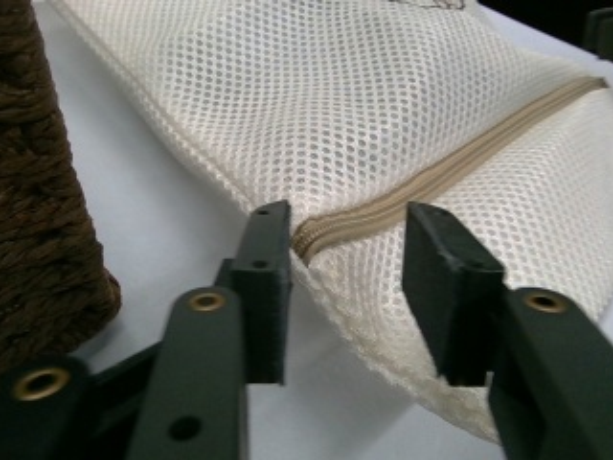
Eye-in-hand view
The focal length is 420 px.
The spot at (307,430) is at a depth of 12 centimetres.
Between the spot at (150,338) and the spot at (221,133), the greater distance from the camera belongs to the spot at (221,133).
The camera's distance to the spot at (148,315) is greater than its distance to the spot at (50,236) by 4 centimetres.
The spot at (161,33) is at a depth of 19 centimetres.
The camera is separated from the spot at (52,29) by 24 centimetres.
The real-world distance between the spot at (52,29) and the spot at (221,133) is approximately 16 centimetres.
